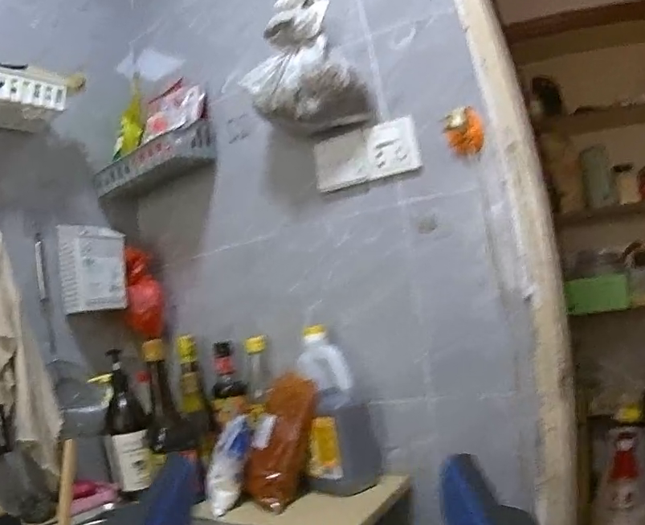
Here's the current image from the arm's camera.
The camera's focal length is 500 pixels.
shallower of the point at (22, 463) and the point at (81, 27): point at (22, 463)
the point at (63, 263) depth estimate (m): 0.81
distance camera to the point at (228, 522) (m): 0.60
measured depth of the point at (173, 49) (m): 1.00
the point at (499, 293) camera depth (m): 0.66
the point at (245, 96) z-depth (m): 0.89
